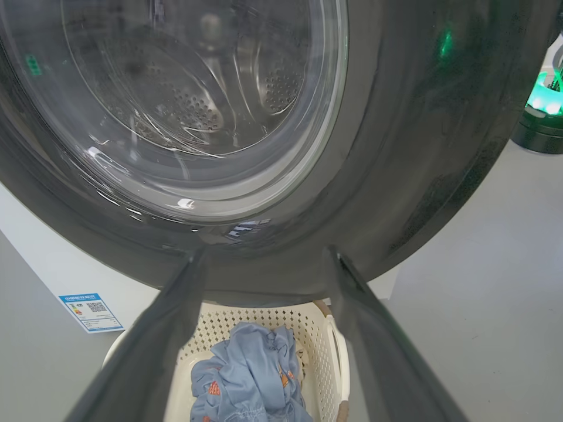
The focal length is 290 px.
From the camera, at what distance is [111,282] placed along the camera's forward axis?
1.429 feet

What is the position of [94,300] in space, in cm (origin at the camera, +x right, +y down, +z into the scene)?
(-30.3, 14.5, 45.8)

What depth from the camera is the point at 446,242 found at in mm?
693

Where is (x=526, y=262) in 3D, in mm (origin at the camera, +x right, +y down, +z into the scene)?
(533, 112, 631)

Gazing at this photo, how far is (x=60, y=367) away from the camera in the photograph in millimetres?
485

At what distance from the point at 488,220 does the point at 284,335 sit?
25.67 inches

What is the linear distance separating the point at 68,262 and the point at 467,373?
62.5 cm

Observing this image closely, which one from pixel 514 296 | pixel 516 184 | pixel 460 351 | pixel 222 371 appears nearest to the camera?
pixel 222 371

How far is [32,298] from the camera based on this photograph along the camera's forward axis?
0.61 meters

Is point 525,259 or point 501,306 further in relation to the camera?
point 525,259

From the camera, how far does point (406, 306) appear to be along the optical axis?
559mm

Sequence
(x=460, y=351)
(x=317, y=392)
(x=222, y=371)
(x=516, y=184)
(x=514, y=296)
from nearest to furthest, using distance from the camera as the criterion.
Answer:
(x=222, y=371)
(x=317, y=392)
(x=460, y=351)
(x=514, y=296)
(x=516, y=184)

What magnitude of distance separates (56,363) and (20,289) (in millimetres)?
257

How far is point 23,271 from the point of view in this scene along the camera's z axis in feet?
2.22

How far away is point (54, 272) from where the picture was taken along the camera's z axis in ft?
1.35

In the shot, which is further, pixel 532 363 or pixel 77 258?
pixel 532 363

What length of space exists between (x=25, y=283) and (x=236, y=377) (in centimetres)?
62.5

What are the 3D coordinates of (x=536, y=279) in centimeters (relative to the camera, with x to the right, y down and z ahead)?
(52.2, 14.1, 59.2)

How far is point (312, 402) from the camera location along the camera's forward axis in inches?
16.18

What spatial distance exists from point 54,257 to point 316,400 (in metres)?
0.42

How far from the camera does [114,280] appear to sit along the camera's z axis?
43.3 centimetres

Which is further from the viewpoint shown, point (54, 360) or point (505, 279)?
point (505, 279)

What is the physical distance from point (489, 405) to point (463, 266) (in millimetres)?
282
